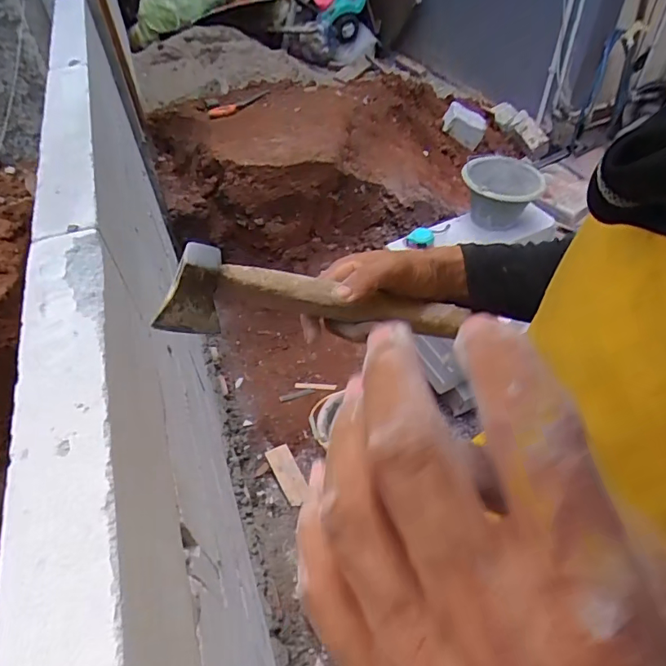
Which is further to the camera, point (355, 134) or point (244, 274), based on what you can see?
point (355, 134)

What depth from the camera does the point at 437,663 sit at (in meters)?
0.113

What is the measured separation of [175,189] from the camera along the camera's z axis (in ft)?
6.432

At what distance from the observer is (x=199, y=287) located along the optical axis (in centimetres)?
36.7

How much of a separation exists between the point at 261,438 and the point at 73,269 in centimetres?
119.2

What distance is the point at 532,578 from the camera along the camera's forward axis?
105 millimetres

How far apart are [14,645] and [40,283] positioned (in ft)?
1.107

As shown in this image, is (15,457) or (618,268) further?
(15,457)

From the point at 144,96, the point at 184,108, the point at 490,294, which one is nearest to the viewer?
the point at 490,294

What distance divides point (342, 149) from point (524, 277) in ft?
6.531

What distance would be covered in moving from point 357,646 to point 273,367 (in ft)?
5.708

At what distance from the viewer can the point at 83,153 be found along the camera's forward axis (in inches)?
26.99

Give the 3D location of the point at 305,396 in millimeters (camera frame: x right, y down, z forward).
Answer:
(-101, 233, 1761)

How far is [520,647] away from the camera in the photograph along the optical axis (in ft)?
0.333

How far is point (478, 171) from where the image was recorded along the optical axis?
65.58 inches

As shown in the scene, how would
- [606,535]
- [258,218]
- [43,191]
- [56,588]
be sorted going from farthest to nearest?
[258,218] → [43,191] → [56,588] → [606,535]

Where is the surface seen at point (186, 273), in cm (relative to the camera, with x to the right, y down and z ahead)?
(-10.7, -4.4, 34.9)

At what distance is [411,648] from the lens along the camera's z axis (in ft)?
0.383

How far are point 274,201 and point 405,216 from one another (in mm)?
605

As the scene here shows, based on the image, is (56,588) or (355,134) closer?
(56,588)

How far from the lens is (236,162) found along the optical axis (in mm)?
1899

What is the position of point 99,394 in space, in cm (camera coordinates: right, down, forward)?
(-19.7, 5.2, 40.6)

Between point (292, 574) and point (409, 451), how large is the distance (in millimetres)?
1377
